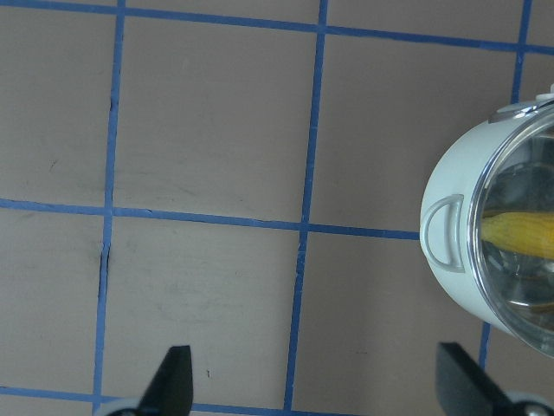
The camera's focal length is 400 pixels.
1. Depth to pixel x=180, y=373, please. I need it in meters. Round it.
0.13 meters
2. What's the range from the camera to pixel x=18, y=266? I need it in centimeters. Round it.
49 centimeters
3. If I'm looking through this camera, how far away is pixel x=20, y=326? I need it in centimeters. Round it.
50 centimeters
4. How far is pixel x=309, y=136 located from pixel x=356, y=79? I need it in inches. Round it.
3 inches
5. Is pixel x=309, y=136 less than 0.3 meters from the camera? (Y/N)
N
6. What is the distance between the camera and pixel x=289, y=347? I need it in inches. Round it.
20 inches
